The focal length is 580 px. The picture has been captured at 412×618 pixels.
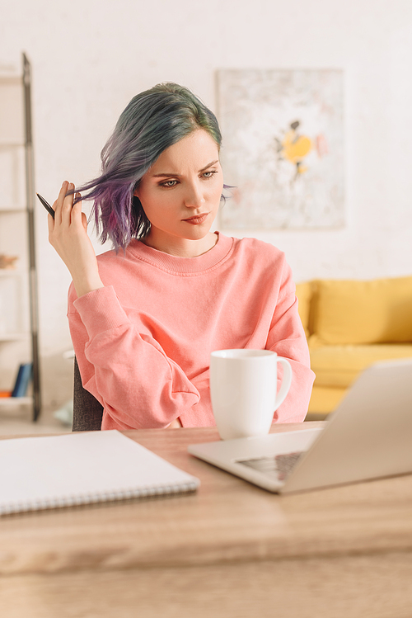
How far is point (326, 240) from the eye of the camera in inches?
150

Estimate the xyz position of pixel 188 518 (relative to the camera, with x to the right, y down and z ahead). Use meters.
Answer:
(-0.01, 0.14, 0.39)

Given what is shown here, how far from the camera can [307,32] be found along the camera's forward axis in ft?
12.2

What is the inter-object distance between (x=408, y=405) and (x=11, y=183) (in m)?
3.60

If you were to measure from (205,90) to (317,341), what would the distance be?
176 centimetres

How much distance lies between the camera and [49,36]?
3594 mm

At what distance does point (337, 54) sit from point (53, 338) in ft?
8.50

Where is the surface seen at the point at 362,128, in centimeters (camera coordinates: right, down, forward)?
(103, -118, 380)

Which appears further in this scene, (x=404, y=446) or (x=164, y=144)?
(x=164, y=144)

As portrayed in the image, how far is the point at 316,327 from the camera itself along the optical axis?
3283 millimetres

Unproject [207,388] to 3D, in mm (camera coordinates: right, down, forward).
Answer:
(2, 132, 970)

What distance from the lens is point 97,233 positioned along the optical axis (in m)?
1.15

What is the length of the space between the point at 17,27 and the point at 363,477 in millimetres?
3849

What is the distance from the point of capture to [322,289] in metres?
3.31

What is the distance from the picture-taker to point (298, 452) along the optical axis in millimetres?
530

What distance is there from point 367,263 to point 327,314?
0.79m

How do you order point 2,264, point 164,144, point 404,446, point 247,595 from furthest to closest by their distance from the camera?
1. point 2,264
2. point 164,144
3. point 404,446
4. point 247,595

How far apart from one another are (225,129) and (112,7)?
3.34 feet

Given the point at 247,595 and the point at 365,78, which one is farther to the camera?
the point at 365,78

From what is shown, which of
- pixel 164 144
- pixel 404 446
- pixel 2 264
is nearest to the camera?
pixel 404 446

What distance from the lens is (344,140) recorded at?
3783mm

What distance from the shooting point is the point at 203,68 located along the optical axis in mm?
3689

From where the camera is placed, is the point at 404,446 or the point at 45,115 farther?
the point at 45,115
